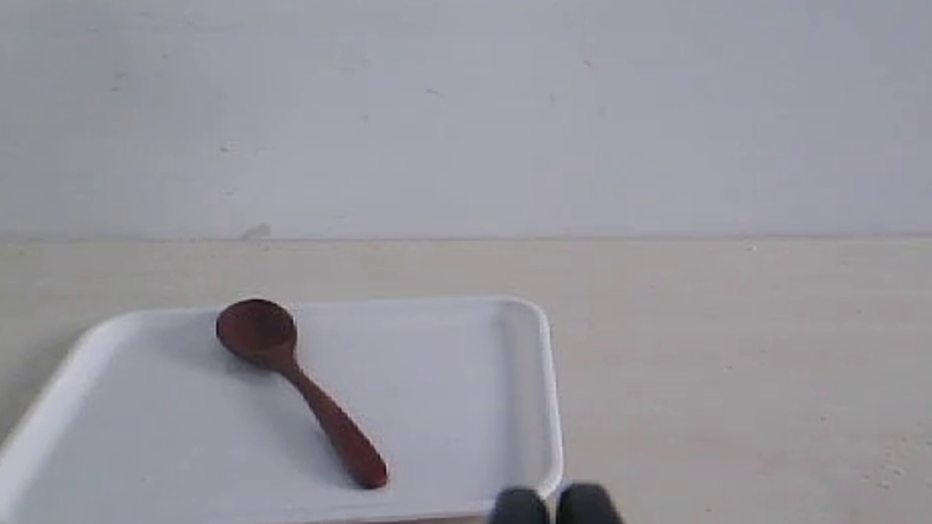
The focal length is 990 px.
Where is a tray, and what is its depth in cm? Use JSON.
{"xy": [154, 433], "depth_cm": 49.3}
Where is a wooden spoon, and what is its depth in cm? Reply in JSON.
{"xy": [259, 332], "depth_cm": 56.6}
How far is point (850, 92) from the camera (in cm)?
64.8
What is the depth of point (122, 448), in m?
0.483
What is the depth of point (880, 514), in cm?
43.8
